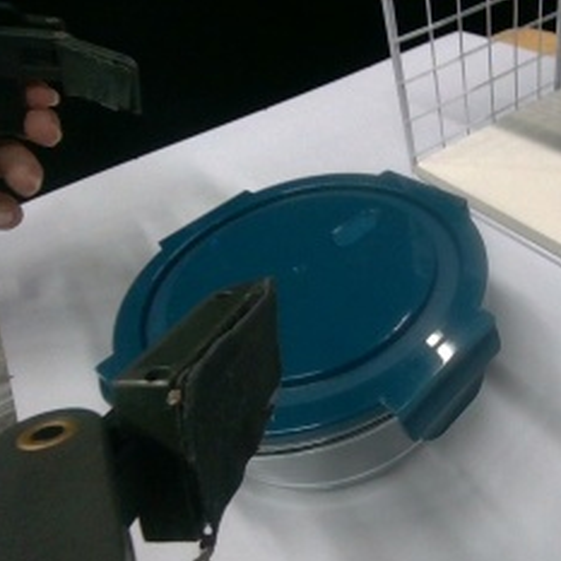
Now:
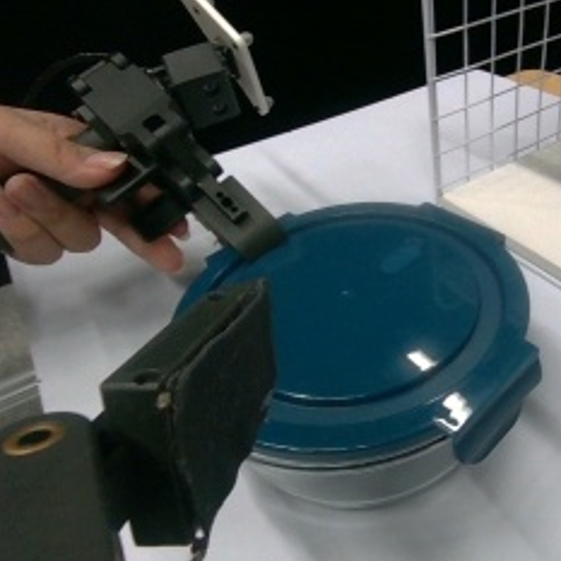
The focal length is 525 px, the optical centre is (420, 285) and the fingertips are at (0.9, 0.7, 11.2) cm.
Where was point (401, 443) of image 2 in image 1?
[349, 421]
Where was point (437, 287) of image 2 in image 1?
[392, 257]
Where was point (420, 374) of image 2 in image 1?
[370, 349]
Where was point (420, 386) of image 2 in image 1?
[368, 362]
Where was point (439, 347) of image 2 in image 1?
[391, 320]
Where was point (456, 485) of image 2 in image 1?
[420, 461]
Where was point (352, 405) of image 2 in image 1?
[301, 385]
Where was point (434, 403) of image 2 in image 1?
[382, 379]
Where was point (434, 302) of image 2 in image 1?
[388, 273]
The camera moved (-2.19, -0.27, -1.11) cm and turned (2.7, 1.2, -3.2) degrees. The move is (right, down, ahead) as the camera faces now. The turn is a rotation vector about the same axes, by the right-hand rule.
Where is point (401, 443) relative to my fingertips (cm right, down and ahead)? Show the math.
In image 1: (349, 421)
Lens distortion: small
Corrected for the turn = (349, 421) rotated by (-2.7, -1.2, 3.2) degrees = (328, 444)
Shift in x = 328 - 401 = -73 px
Pixels from centre = 328 - 420 = -92 px
Depth = (focal length * move right - pixels from centre * move ahead) / shift = (525 * (-2.19) - (-92) * (-1.11)) / (-73) = (-1149.75 - 102.12) / (-73) = -1251.87 / (-73) = 17.1 cm
Right of the camera = (x - centre x) * depth / focal length = (401 - 420) * 17.1 / 525 = -0.6 cm
Down from the camera = (y - centre y) * depth / focal length = (443 - 285) * 17.1 / 525 = 5.1 cm
Offset = (right, down, depth) - fingertips = (-0.6, 5.1, 17.1) - (0.9, 0.7, 11.2) = (-1.5, 4.4, 5.9) cm
Would the fingertips close on that exact spot? no
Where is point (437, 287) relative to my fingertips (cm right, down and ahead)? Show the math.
In image 1: (392, 257)
Lens distortion: small
Corrected for the turn = (392, 257) rotated by (-2.7, -1.2, 3.2) degrees = (382, 280)
Shift in x = 382 - 437 = -55 px
Pixels from centre = 382 - 420 = -38 px
Depth = (focal length * move right - pixels from centre * move ahead) / shift = (525 * (-2.19) - (-38) * (-1.11)) / (-55) = (-1149.75 - 42.18) / (-55) = -1191.93 / (-55) = 21.7 cm
Right of the camera = (x - centre x) * depth / focal length = (437 - 420) * 21.7 / 525 = 0.7 cm
Down from the camera = (y - centre y) * depth / focal length = (287 - 285) * 21.7 / 525 = 0.1 cm
Offset = (right, down, depth) - fingertips = (0.7, 0.1, 21.7) - (0.9, 0.7, 11.2) = (-0.2, -0.6, 10.5) cm
Would the fingertips close on that exact spot? no
